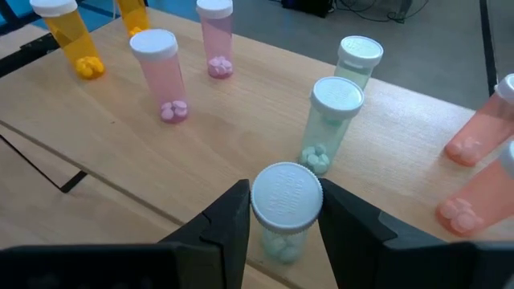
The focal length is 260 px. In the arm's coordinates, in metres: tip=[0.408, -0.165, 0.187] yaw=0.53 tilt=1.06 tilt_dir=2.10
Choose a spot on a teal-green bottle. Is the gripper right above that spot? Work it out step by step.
Teal-green bottle: at (283, 241)
Going straight down, the gripper lands at: (287, 189)
Gap right in the picture ~ 0.000 m
Gap up in the picture ~ -0.010 m
Picture right, in the arm's axes = (cos(yaw), sin(yaw)) = (cos(0.53), sin(0.53)) = (0.863, 0.506)
Picture up, in the arm's axes = (-sin(yaw), cos(yaw)) = (-0.506, 0.863)
Move = gap right * picture right + gap up * picture up = 0.000 * (0.863, 0.506) + (-0.010) * (-0.506, 0.863) = (0.005, -0.009) m
Target = tip + move = (0.408, -0.165) + (0.005, -0.009) = (0.413, -0.174) m
Length of the move = sqrt(0.005**2 + (-0.009)**2) = 0.010 m
Lined up (within 0.02 m)? 0.010 < 0.02, so yes
